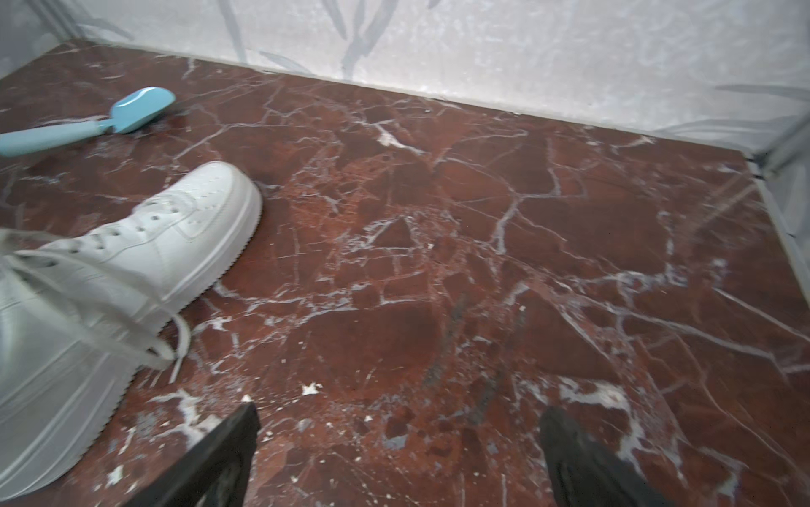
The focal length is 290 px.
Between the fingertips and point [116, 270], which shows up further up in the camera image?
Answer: Point [116, 270].
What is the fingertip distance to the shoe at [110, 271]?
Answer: 23.8 cm.
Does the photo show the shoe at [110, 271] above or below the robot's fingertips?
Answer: Above.
